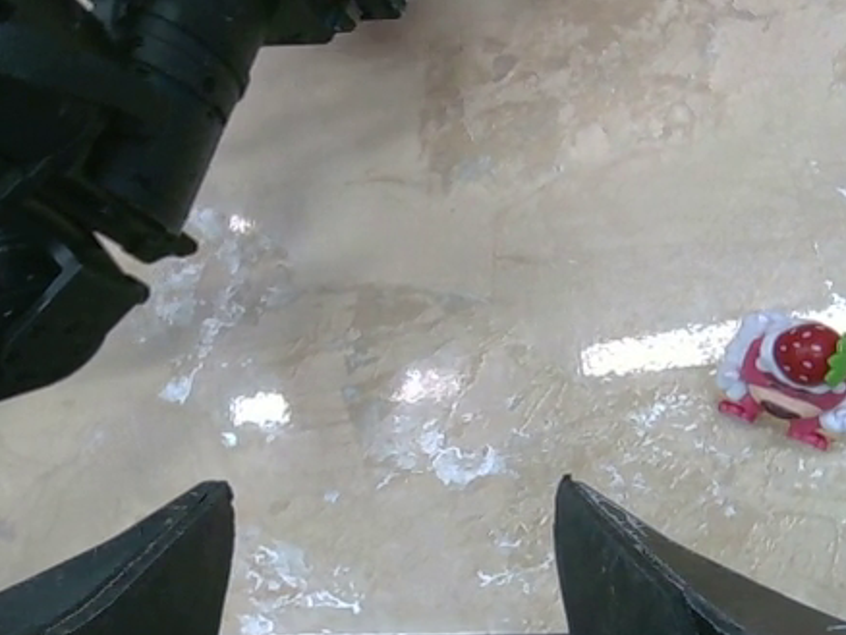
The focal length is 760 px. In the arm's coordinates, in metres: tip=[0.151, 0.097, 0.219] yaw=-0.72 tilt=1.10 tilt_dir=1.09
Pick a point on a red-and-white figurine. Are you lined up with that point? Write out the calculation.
Red-and-white figurine: at (792, 369)
Going straight down, the gripper lands at: (593, 522)
Gap right in the picture ≈ 0.081 m
Gap up in the picture ≈ 0.049 m
Picture right, in the arm's axes = (cos(yaw), sin(yaw)) = (cos(-0.72), sin(-0.72)) = (0.752, -0.659)
Picture up, in the arm's axes = (-sin(yaw), cos(yaw)) = (0.659, 0.752)
Move = gap right · picture right + gap up · picture up = 0.081 · (0.752, -0.659) + 0.049 · (0.659, 0.752) = (0.093, -0.017) m
New position = tip + move = (0.151, 0.097) + (0.093, -0.017) = (0.244, 0.080) m
Length of the move = √(0.093² + (-0.017)²) = 0.095 m
Lined up (within 0.02 m)? 0.095 ≥ 0.02, so no
